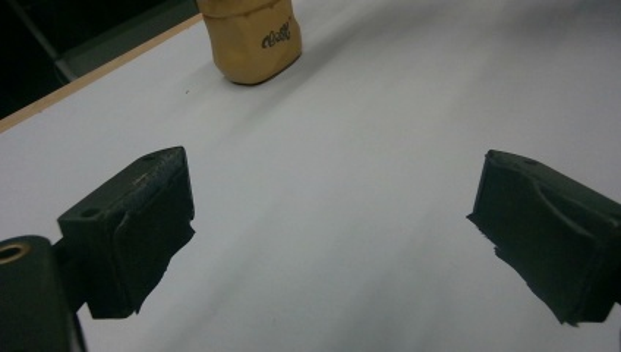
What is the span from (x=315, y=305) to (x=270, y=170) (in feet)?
0.306

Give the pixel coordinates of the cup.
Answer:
[252,40]

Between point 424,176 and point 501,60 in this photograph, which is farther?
point 501,60

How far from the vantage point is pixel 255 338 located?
13.3 centimetres

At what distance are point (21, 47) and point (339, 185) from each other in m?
1.611

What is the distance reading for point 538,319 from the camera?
119mm

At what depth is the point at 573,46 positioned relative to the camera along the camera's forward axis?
0.784ft

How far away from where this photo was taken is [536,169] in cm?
7.8

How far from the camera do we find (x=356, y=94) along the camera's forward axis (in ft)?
0.804

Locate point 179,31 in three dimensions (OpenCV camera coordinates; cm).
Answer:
(-18.5, -20.5, 45.0)

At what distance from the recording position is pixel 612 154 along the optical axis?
0.165 metres

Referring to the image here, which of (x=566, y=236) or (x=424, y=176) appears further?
(x=424, y=176)

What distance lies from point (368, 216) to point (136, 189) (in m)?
0.119

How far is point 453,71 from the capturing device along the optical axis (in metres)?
0.244

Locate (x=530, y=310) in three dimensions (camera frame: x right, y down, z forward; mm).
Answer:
(86, 52, 121)

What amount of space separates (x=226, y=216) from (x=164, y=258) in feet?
0.340

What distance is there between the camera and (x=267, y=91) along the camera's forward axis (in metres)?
0.274

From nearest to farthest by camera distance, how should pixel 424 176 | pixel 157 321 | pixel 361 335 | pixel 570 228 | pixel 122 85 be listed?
pixel 570 228
pixel 361 335
pixel 157 321
pixel 424 176
pixel 122 85
